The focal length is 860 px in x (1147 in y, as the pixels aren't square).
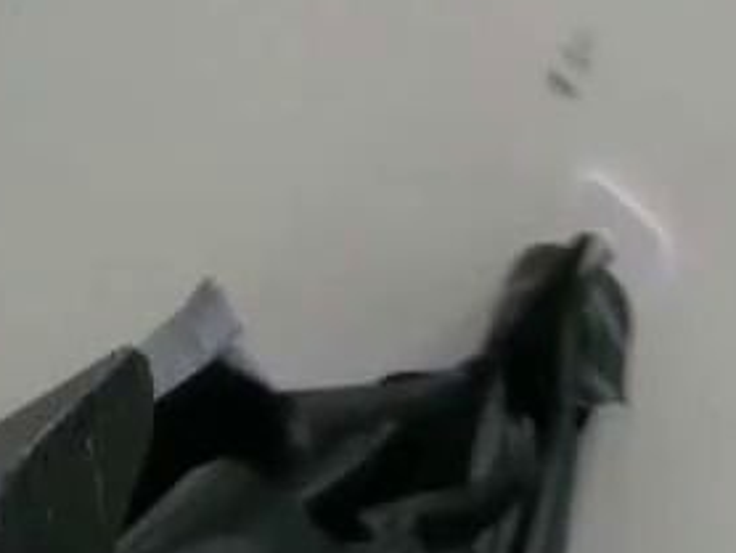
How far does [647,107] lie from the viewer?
40.6cm

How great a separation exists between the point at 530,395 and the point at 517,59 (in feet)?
0.44

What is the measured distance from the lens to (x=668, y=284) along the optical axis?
0.39 m

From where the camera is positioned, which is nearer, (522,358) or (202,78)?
(522,358)

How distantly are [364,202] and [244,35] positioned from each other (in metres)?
0.09

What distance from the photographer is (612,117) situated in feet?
1.34

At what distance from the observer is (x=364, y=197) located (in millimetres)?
421

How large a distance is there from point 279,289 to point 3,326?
0.461 ft

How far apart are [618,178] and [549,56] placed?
5.7cm

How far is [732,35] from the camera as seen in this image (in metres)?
0.41

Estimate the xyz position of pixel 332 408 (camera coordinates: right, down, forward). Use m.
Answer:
(-0.015, 0.044, 0.380)

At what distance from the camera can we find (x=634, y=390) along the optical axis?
381 mm

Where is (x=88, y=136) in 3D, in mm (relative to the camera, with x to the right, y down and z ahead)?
(-141, -53, 450)

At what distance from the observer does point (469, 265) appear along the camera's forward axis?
15.97 inches

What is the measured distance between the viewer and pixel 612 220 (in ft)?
1.31

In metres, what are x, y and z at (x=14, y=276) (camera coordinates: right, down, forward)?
(-0.176, 0.001, 0.442)

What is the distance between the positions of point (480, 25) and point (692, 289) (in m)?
0.14

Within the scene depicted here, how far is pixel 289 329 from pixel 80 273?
10.9 centimetres

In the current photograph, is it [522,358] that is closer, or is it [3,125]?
[522,358]

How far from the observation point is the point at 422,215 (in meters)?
0.41
